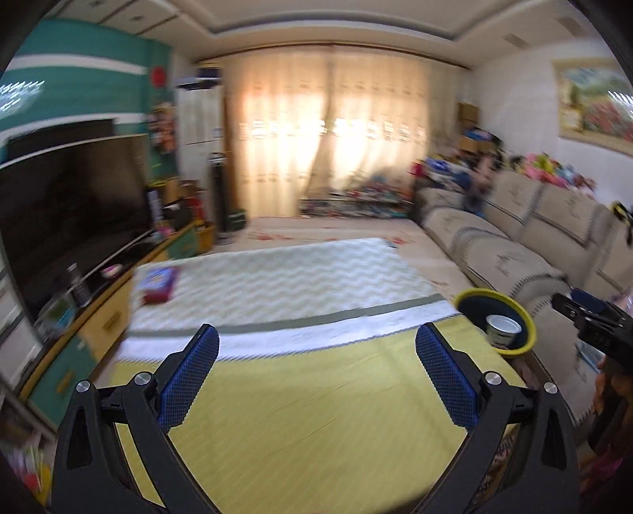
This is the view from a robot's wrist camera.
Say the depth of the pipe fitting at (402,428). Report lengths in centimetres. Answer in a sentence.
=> This image doesn't seem to have a pipe fitting in it.
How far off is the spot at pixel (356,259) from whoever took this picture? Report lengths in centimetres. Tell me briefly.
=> Looks like 56.1 centimetres.
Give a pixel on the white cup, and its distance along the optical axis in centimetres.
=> (503,328), 43.0 centimetres
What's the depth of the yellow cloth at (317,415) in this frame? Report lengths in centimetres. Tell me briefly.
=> About 23.6 centimetres.
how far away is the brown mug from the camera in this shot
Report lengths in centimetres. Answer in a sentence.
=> I'd need a view that shows the brown mug, and this one doesn't.
